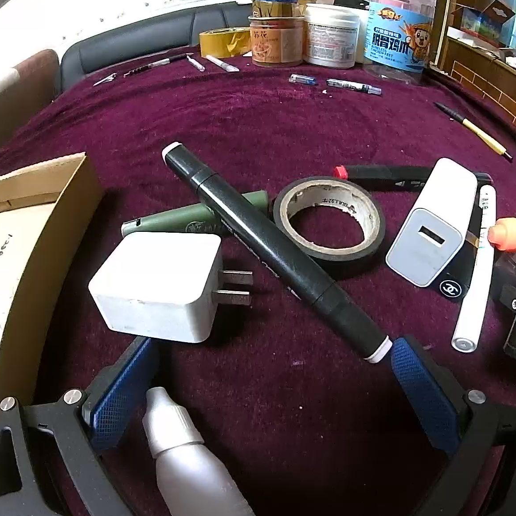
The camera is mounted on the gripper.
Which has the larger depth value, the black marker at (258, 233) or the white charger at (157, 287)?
the black marker

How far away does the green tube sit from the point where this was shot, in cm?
approx. 13.4 cm

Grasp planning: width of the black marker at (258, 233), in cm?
approx. 1.5 cm

